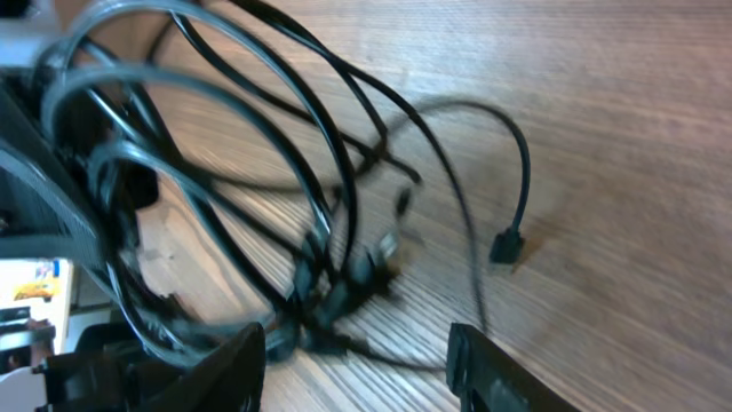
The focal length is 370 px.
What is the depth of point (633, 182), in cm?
17.2
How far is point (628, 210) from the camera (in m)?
0.17
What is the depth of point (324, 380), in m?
0.32
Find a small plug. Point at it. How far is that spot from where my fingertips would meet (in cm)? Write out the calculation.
Where the fingertips would meet: pixel (361, 341), depth ≈ 9.5 cm
Small plug: pixel (507, 246), depth ≈ 21.2 cm
Ahead = object depth - fingertip depth = 21.2 - 9.5 = 11.7 cm
Right of the fingertips ≈ 8.3 cm
Down from the fingertips ≈ -1.1 cm
Straight-line distance = √(ahead² + right² + down²) = √(11.7² + 8.3² + (-1.1)²) = 14.4 cm
